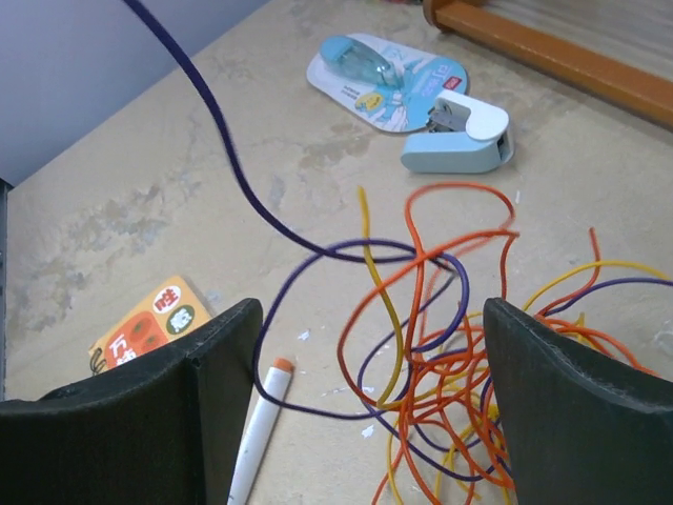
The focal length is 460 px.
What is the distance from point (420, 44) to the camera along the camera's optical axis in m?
0.378

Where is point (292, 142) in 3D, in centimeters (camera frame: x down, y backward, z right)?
(-9.0, -38.1, -3.5)

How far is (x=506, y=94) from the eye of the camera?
309mm

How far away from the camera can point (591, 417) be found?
0.071 m

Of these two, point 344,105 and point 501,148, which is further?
point 344,105

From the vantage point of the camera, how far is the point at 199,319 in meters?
0.308

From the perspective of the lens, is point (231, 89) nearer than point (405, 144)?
No

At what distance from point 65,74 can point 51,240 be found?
0.216m

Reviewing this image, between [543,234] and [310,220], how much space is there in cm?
15.6

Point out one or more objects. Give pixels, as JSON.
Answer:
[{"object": "cables", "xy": [437, 400]}]

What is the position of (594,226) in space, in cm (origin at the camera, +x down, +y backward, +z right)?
(-1.4, -23.3, 13.8)

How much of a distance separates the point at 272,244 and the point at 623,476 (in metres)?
0.284

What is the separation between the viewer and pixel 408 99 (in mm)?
346

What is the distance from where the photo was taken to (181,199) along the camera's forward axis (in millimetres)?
405

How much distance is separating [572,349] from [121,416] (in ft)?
0.281

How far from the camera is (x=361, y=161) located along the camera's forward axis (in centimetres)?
33.5

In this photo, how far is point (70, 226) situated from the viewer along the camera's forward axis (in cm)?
45.8

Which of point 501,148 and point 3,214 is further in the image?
point 3,214
